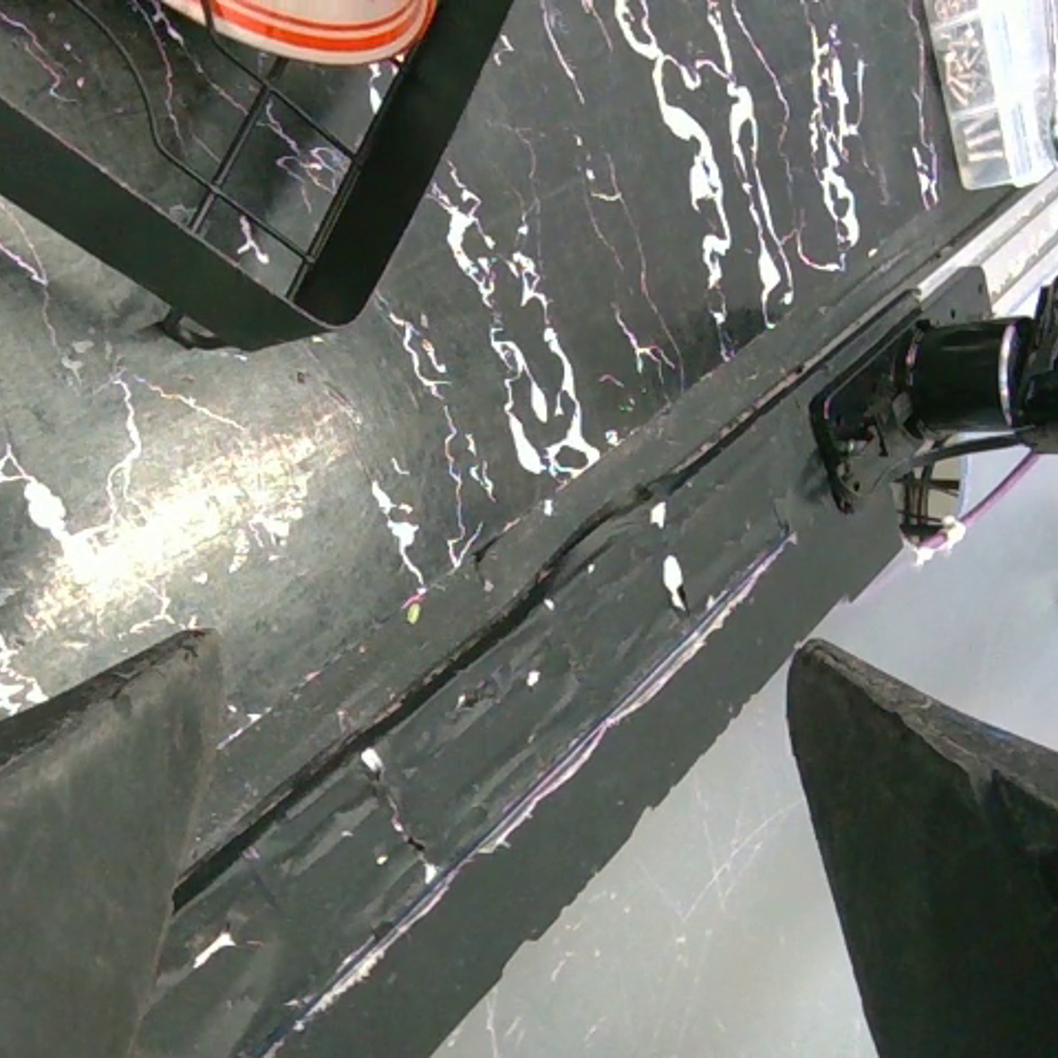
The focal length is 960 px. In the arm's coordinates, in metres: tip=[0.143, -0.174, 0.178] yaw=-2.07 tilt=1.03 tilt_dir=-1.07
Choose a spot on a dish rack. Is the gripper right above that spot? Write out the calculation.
Dish rack: pixel (225, 164)
Going straight down, the gripper lands at: (123, 568)
Gap right in the image ≈ 0.032 m
Gap up in the image ≈ 0.120 m
Image right, in the arm's axes = (cos(yaw), sin(yaw)) = (cos(-2.07), sin(-2.07)) = (-0.479, -0.878)
Image up, in the arm's axes = (-sin(yaw), cos(yaw)) = (0.878, -0.479)
Move = gap right × image right + gap up × image up = 0.032 × (-0.479, -0.878) + 0.120 × (0.878, -0.479) = (0.090, -0.086) m
Target = tip + move = (0.143, -0.174) + (0.090, -0.086) = (0.233, -0.260) m
Distance to move = √(0.090² + (-0.086)²) = 0.124 m
Lined up (within 0.02 m)? 0.124 ≥ 0.02, so no
